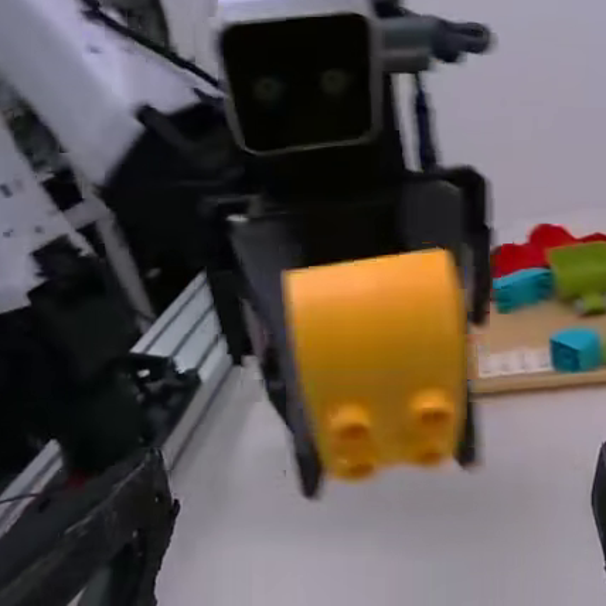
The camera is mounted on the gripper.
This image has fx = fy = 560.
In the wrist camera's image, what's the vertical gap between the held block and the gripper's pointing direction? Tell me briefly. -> Estimate: 1.4cm up.
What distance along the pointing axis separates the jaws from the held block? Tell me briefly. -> Approx. 1.5cm.
